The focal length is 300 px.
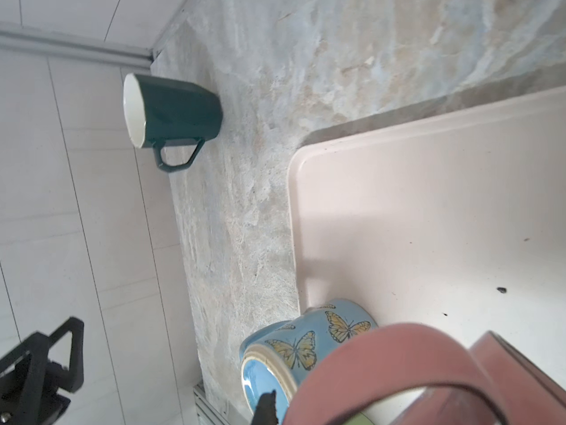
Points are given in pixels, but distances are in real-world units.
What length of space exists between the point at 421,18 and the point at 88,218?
65.2cm

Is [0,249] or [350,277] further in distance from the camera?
[0,249]

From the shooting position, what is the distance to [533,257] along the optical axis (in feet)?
0.597

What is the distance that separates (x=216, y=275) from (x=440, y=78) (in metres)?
0.451

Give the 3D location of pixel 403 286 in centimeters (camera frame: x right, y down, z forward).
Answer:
(10.5, 6.2, 25.4)

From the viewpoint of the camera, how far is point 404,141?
23.9cm

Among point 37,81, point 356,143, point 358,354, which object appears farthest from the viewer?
point 37,81

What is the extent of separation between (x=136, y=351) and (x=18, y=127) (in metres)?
0.471

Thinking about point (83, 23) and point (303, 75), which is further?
point (83, 23)

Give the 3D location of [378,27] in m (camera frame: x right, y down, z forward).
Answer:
(0.076, -0.136, 0.250)

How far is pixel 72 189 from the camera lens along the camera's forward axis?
61.0 centimetres

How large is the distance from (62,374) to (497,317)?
1.387 ft

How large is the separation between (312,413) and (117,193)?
69.8cm

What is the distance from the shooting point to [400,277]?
10.06 inches

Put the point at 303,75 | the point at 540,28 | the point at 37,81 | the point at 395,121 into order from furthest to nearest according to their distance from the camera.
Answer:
the point at 37,81
the point at 303,75
the point at 395,121
the point at 540,28

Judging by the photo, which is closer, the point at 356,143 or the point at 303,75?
the point at 356,143

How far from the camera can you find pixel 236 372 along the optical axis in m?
0.541

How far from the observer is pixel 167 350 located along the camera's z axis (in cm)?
71.1

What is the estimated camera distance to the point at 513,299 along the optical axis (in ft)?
0.631

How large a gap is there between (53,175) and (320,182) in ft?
1.811

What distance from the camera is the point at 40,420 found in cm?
27.3

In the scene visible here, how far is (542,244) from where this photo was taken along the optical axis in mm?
178

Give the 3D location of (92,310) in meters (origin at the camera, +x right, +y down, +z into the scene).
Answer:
(-0.396, 0.193, 0.622)
